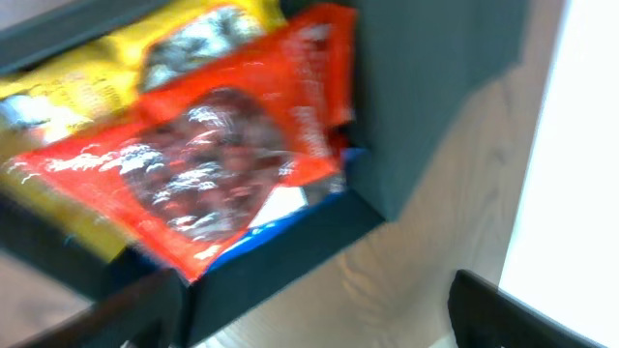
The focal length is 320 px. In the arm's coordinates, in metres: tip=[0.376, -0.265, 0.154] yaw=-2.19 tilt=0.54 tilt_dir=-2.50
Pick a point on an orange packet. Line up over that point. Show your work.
Orange packet: pixel (222, 165)
Going straight down, the gripper lands at: (232, 164)
Error right in the picture ≈ -0.004 m
Error up in the picture ≈ 0.001 m
Picture right, in the arm's axes = (cos(yaw), sin(yaw)) = (cos(-2.19), sin(-2.19)) = (-0.580, -0.814)
Picture up, in the arm's axes = (-sin(yaw), cos(yaw)) = (0.814, -0.580)
Move = error right · picture right + error up · picture up = -0.004 · (-0.580, -0.814) + 0.001 · (0.814, -0.580) = (0.003, 0.003) m
New position = tip + move = (0.376, -0.265) + (0.003, 0.003) = (0.379, -0.262) m
Length of the move = √(0.003² + 0.003²) = 0.004 m
Already lined up (within 0.02 m)? 0.004 < 0.02, so yes
